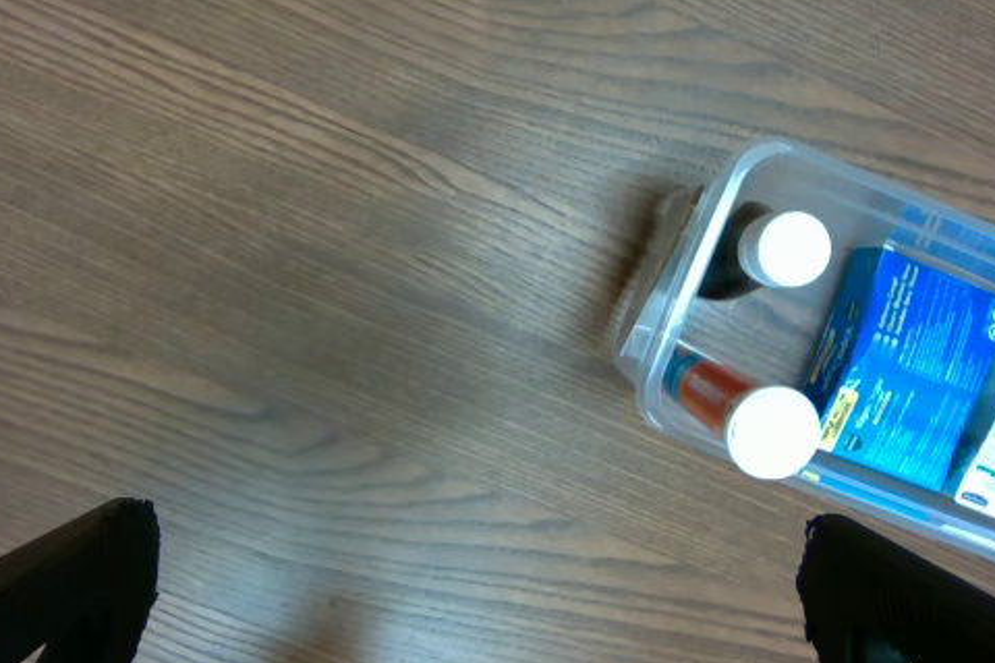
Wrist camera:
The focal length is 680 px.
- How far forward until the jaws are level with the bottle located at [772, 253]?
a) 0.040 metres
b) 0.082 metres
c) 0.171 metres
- c
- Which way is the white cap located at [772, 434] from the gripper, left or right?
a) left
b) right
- b
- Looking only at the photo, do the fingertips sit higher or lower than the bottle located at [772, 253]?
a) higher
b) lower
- b
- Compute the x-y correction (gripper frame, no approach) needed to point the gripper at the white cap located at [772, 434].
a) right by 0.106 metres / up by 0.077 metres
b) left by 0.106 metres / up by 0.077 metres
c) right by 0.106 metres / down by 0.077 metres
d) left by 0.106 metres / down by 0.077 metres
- c
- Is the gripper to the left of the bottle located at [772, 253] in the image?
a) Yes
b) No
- a
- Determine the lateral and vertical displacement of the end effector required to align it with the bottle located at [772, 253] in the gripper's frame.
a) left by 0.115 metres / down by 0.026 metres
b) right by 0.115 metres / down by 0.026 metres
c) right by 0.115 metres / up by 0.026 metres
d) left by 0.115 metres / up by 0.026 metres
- b
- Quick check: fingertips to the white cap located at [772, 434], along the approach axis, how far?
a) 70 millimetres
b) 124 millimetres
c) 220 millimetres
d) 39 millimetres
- b
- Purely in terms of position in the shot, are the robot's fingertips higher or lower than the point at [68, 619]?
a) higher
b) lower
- a
